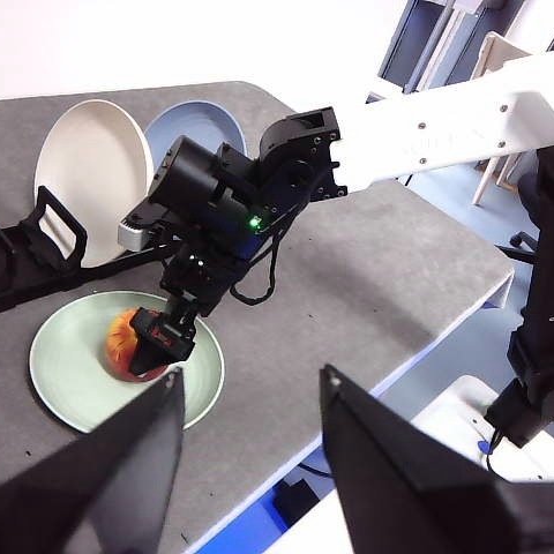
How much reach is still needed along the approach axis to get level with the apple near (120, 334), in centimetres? 35.7 cm
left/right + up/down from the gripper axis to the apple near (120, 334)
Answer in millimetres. left: 133 mm and down: 165 mm
